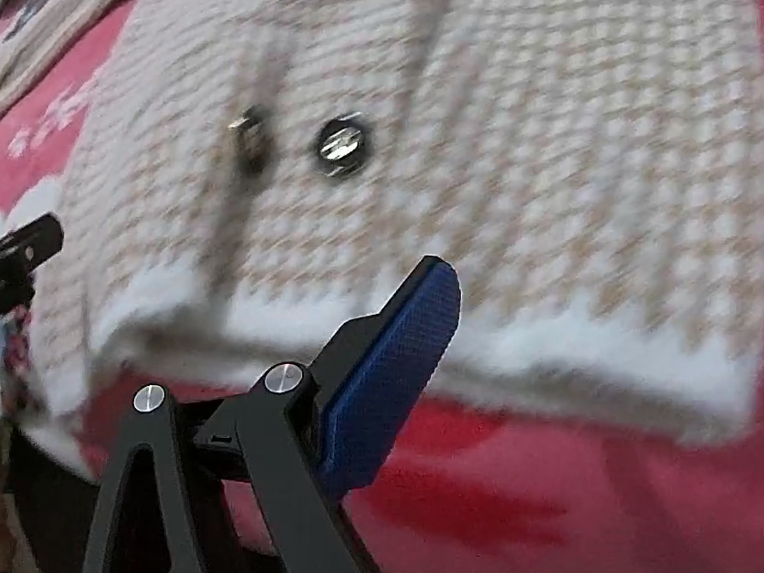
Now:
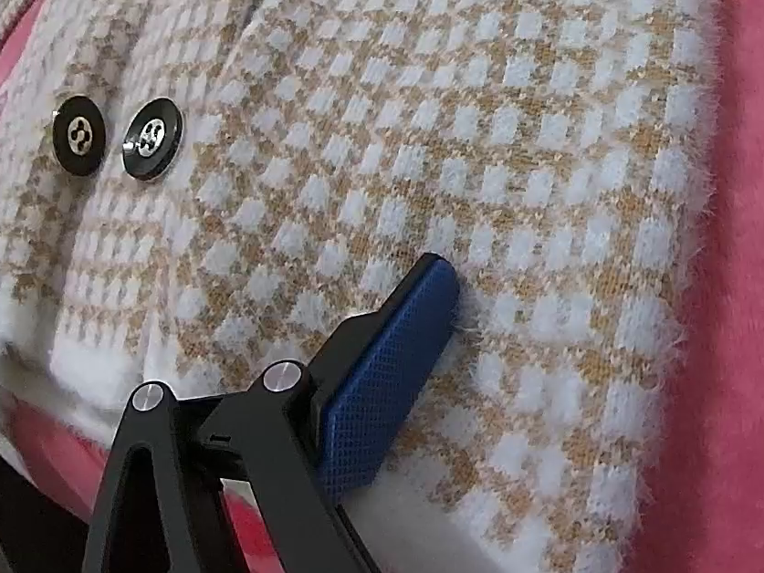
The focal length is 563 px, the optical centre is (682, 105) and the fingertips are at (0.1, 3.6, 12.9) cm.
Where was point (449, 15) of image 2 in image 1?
[587, 67]
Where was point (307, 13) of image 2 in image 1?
[472, 61]
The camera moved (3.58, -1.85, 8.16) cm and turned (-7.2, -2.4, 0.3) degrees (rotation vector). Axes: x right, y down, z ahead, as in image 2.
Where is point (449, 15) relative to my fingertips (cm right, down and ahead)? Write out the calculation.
Match in image 1: (587, 67)
Lens distortion: too large to triangulate
Depth ≈ 14.3 cm
Right of the camera ≈ -6.4 cm
Down from the camera ≈ -2.5 cm
From the fingertips = (right, down, depth) - fingertips = (-6.4, -2.5, 14.3) - (0.1, 3.6, 12.9) = (-6.5, -6.1, 1.4) cm
Between the fingers? no
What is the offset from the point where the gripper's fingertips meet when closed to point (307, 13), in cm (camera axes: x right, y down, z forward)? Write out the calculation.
Match in image 1: (472, 61)
Lens distortion: too large to triangulate
Depth ≈ 14.4 cm
Right of the camera ≈ -11.6 cm
Down from the camera ≈ -2.8 cm
From the fingertips = (right, down, depth) - fingertips = (-11.6, -2.8, 14.4) - (0.1, 3.6, 12.9) = (-11.7, -6.4, 1.5) cm
Between the fingers? no
